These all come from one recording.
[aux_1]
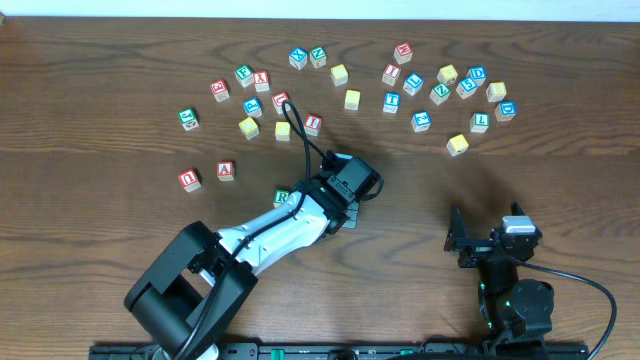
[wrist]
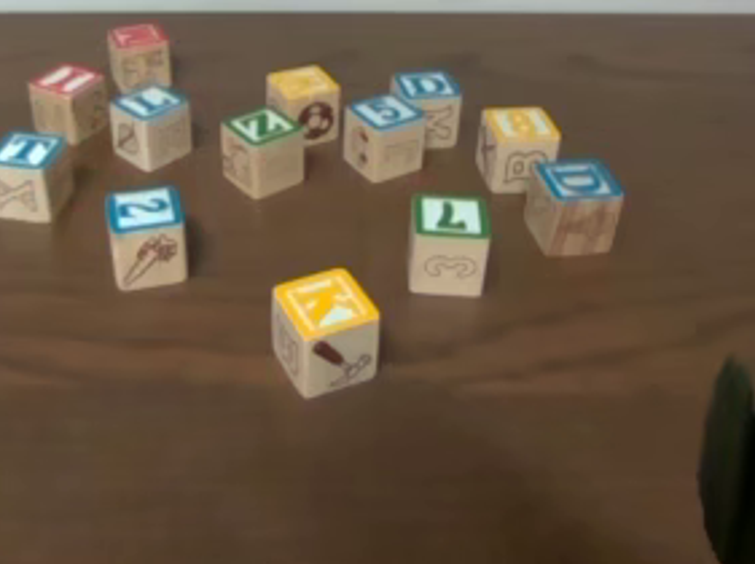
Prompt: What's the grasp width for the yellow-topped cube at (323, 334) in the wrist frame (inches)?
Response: 1.7

